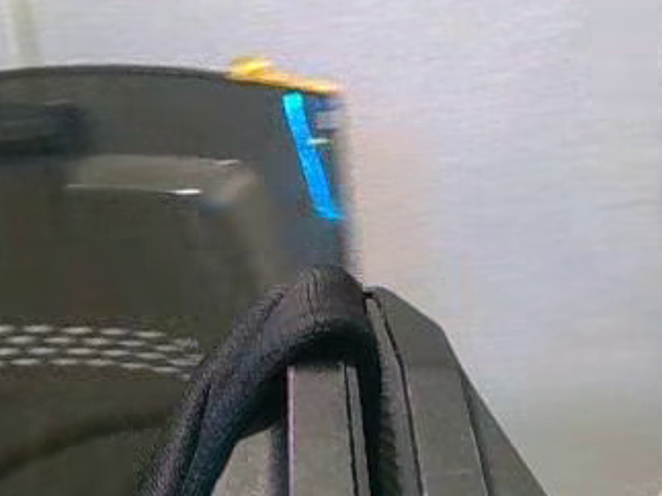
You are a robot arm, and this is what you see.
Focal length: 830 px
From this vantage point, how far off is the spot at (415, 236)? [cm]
57.0 cm
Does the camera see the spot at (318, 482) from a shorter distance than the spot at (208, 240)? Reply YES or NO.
YES
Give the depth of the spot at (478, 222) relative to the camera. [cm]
56.7 cm
